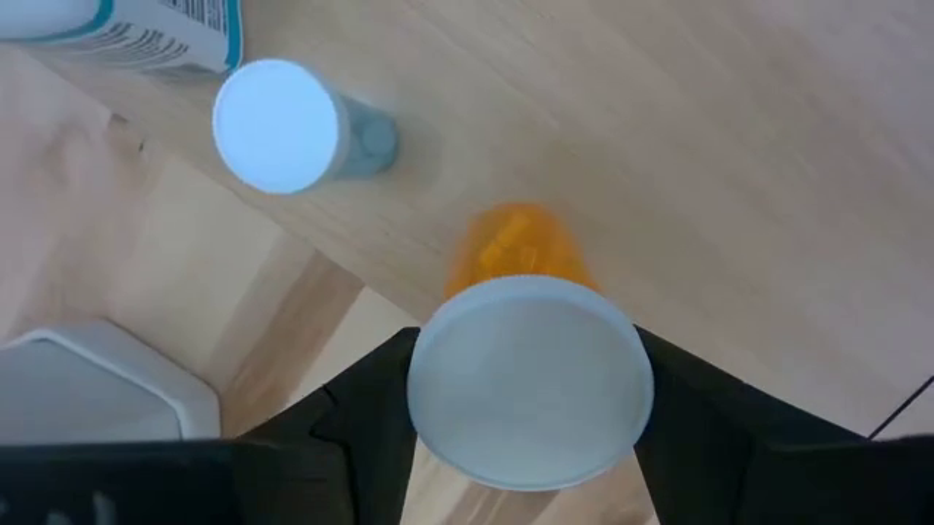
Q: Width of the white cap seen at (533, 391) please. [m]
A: 0.043
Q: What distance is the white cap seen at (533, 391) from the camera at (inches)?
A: 3.3
